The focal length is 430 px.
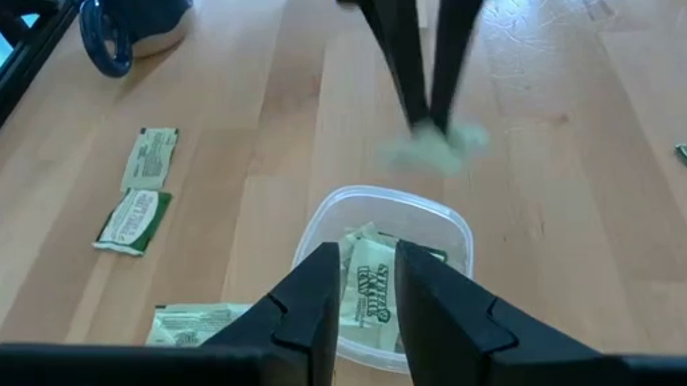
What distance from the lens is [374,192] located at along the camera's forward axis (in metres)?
0.238

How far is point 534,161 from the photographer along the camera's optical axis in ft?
1.028

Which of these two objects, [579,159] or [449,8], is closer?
[449,8]

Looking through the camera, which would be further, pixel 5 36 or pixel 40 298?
pixel 5 36

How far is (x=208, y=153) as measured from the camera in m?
0.334

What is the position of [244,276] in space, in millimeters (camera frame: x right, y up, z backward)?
(-64, -53, -273)

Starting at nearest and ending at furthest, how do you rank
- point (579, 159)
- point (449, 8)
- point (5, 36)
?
1. point (449, 8)
2. point (579, 159)
3. point (5, 36)

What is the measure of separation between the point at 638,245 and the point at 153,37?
0.419 meters

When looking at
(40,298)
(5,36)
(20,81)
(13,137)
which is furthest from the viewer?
(5,36)

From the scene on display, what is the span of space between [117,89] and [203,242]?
19.9 centimetres

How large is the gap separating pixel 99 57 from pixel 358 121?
218 millimetres

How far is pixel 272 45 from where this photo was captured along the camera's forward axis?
0.410 metres

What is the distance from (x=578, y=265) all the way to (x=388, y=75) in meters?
0.208

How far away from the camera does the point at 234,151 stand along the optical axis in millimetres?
334

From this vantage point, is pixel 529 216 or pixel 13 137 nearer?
pixel 529 216

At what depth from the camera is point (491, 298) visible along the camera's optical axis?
0.076 m

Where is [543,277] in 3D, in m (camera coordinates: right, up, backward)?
(0.118, -0.050, -0.263)

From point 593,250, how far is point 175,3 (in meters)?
0.399

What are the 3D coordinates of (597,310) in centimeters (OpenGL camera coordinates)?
(14.2, -6.6, -25.0)

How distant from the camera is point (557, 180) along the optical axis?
0.995 ft

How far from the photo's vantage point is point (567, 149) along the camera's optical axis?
31.8 cm

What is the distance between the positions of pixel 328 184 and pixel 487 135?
0.126 metres

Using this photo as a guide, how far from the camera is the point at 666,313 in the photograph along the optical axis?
0.813 ft
